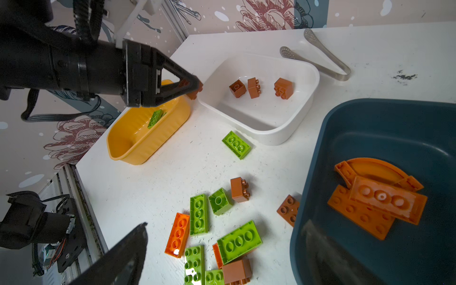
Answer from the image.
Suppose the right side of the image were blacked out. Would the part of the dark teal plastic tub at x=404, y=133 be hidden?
yes
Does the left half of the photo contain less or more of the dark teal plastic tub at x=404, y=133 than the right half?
less
